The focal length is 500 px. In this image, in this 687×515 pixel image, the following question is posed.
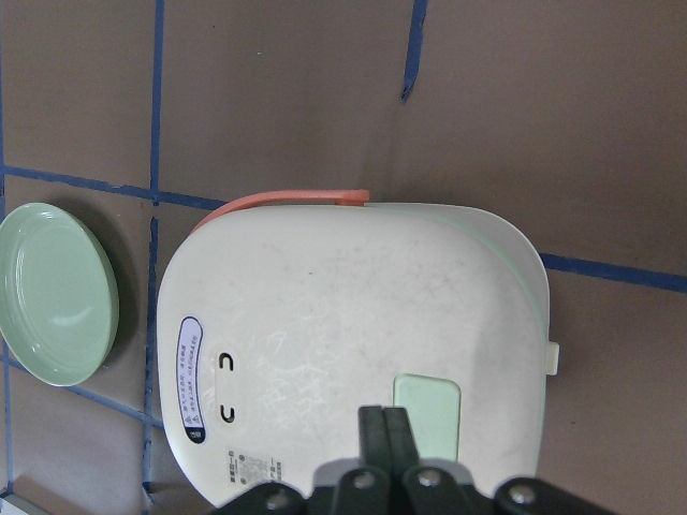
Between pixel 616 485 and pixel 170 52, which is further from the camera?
pixel 170 52

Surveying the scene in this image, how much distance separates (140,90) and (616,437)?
0.489m

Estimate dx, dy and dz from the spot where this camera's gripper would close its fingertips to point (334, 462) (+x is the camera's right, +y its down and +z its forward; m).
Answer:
(-0.016, 0.009, 0.003)

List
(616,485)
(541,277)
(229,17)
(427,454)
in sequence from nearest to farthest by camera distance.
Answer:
1. (427,454)
2. (541,277)
3. (616,485)
4. (229,17)

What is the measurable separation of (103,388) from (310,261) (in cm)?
45.6

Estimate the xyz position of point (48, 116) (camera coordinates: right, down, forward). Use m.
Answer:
(-0.321, -0.147, 0.526)

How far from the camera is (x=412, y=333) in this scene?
0.622 feet

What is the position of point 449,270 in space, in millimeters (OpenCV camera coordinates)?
(37, 6, 186)

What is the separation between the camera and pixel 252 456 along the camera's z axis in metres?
0.227

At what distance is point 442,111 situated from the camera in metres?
0.354

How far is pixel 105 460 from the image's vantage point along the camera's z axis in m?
0.567

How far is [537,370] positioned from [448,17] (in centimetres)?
25.9

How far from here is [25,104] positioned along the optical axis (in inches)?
21.25

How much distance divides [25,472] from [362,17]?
686 mm

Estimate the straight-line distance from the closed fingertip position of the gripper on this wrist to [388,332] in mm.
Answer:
45

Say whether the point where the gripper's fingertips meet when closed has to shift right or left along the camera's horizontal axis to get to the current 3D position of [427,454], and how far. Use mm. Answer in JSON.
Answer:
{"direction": "right", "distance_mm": 20}

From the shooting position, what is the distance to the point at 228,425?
23.1 cm

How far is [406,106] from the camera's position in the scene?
1.195ft

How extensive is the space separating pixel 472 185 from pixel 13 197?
0.525m

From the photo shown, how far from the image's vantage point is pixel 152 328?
506mm

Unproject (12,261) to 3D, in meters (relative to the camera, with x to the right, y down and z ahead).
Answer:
(-0.392, 0.008, 0.574)

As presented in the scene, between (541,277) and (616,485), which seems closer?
(541,277)

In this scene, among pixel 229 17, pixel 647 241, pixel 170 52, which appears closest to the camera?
pixel 647 241

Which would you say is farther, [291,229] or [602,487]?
[602,487]

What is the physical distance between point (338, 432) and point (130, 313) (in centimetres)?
38.3

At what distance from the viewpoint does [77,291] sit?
0.540m

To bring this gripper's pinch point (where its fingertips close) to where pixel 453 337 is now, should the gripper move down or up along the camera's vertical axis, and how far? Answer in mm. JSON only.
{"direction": "up", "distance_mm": 29}
